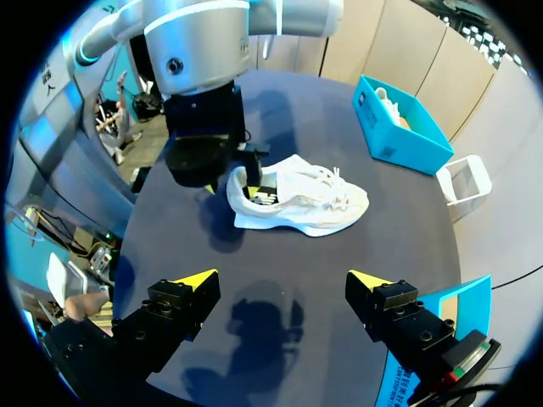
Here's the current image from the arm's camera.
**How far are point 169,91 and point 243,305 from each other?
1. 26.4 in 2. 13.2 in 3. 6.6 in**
2

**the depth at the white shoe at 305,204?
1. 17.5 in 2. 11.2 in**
2

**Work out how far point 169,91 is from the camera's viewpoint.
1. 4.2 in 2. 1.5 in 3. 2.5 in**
1

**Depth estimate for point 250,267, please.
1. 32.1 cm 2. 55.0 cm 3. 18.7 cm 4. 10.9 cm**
1

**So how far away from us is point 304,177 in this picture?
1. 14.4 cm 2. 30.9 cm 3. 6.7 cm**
2

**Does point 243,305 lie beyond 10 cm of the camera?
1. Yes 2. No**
1

